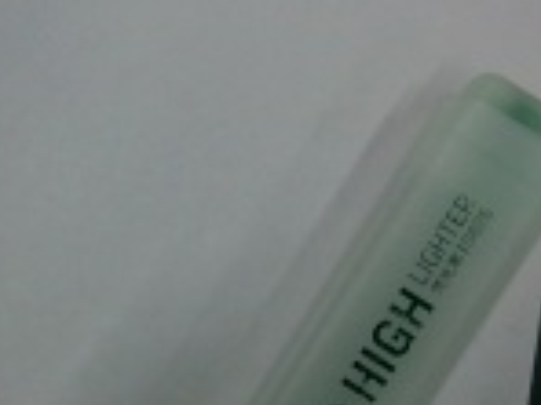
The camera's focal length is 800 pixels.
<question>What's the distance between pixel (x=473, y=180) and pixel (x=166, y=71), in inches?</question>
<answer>About 2.3 in</answer>
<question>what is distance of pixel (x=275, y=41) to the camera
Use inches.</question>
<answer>About 5.9 in</answer>
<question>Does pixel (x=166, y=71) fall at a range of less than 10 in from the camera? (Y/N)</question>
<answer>Y</answer>
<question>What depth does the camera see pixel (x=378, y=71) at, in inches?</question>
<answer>About 5.9 in</answer>
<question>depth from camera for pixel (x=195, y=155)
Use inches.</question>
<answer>About 5.7 in</answer>
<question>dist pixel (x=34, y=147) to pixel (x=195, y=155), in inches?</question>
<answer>About 1.1 in</answer>
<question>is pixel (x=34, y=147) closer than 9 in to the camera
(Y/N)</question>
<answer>Y</answer>
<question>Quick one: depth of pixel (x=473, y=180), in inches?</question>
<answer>About 5.2 in</answer>
